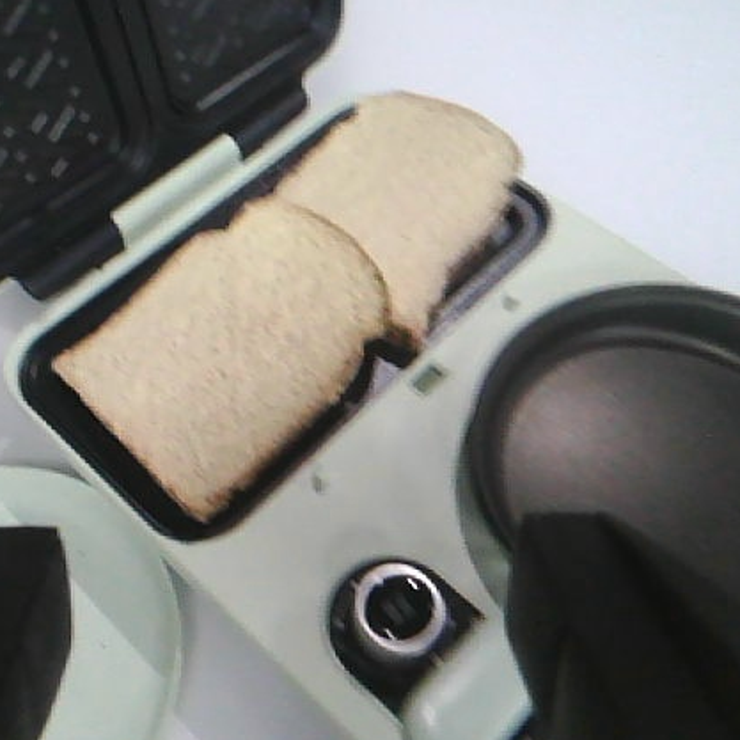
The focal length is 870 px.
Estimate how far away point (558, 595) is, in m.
0.090
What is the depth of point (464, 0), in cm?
60.5
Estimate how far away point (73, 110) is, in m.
0.382
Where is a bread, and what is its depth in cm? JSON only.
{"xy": [235, 346], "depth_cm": 37.6}
